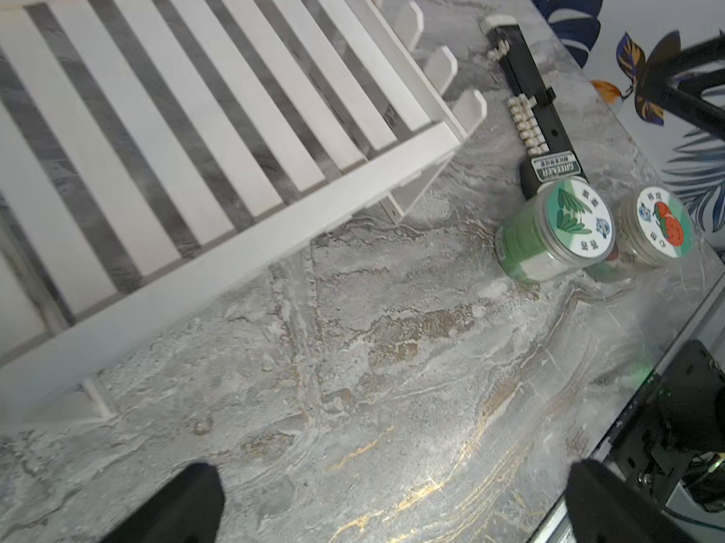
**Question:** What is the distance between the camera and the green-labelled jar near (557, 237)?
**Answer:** 35.0cm

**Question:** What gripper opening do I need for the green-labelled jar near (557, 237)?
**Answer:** 7.7cm

